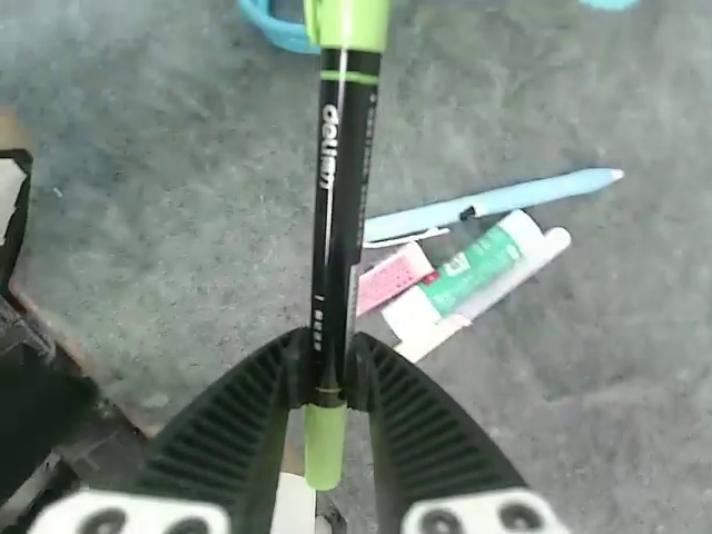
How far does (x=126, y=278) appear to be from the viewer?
9.32 inches

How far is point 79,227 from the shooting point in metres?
0.230

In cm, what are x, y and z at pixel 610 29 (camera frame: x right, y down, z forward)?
(11.2, -10.9, 23.1)

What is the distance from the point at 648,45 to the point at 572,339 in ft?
0.476

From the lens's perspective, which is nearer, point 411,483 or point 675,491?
point 411,483

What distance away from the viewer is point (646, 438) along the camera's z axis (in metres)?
0.274

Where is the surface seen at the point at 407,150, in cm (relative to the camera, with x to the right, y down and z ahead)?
(1.9, -5.5, 23.4)

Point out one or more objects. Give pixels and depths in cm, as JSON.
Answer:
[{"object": "marker", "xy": [337, 177], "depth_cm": 10.7}]

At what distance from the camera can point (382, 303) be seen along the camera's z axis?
0.248m

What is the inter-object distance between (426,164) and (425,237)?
0.035 m

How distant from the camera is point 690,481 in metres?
0.282

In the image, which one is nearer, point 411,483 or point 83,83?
point 411,483

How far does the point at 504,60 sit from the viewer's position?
23.0 centimetres

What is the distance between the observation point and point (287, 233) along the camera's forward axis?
0.779 feet

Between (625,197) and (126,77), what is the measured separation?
23.8 centimetres

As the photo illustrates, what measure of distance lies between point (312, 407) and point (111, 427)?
0.559 feet

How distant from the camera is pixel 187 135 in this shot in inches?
8.89
